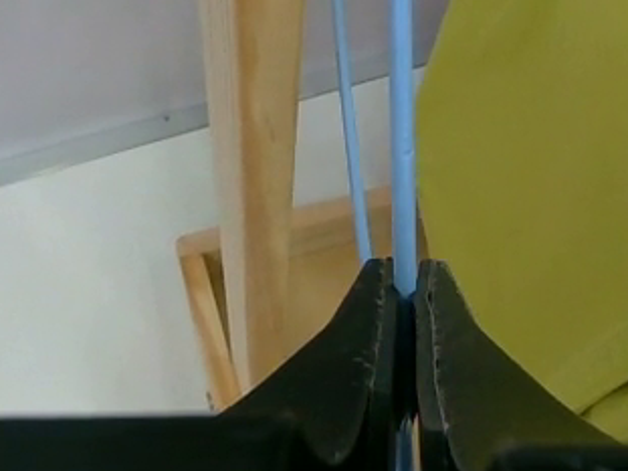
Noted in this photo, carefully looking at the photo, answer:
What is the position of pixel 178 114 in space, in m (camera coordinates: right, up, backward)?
(-0.108, 0.098, -0.646)

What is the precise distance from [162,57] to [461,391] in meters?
0.543

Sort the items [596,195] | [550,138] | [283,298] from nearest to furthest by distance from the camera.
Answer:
[596,195] < [550,138] < [283,298]

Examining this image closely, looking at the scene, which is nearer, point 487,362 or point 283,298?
point 487,362

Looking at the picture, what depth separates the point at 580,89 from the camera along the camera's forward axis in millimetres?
265

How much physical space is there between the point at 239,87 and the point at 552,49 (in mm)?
147

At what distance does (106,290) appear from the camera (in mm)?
571

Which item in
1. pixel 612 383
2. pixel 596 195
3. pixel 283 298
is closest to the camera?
pixel 612 383

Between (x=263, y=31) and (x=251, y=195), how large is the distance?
0.226 ft

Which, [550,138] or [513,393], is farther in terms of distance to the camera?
[550,138]

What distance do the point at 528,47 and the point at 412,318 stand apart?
0.214 metres

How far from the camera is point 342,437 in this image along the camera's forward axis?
7.1cm

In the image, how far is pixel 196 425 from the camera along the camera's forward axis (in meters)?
0.035

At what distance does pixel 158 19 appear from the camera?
1.824 ft

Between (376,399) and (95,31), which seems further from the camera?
(95,31)

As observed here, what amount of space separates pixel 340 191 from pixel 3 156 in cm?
25.5

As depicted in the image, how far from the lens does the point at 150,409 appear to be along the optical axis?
21.05 inches

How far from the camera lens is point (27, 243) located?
584mm

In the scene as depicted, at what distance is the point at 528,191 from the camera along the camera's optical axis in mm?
300

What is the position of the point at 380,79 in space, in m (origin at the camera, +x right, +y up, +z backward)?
(0.058, 0.135, -0.674)

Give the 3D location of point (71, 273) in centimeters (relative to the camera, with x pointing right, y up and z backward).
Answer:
(-16.8, -2.6, -57.5)

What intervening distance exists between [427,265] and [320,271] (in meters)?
0.442

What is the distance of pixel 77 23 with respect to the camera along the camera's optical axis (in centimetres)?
53.3
